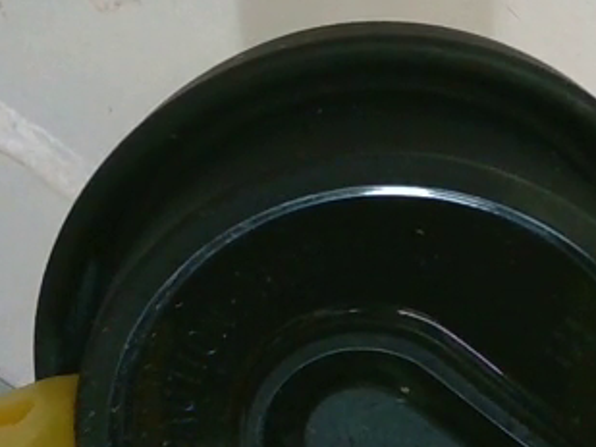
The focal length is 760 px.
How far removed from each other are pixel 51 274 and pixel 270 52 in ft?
0.13

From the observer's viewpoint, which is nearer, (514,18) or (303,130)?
(303,130)

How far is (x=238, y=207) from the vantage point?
79 mm

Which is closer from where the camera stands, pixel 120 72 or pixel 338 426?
pixel 338 426

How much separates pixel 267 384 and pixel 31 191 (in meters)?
0.14

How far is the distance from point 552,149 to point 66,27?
5.74 inches

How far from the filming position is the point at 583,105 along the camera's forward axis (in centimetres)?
8.8

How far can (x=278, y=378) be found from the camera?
8.5 centimetres

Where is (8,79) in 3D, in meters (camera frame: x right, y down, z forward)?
(-0.074, -0.038, 0.201)

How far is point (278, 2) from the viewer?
190 millimetres

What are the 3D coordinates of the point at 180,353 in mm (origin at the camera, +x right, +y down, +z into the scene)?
(-13, 14, 87)

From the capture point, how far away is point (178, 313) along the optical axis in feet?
0.28

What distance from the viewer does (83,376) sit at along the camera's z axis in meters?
0.09

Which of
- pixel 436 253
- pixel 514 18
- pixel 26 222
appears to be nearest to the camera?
pixel 436 253

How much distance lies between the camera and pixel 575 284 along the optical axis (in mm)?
81

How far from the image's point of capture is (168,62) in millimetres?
197

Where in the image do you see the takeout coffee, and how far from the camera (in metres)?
[382,345], 0.082 metres
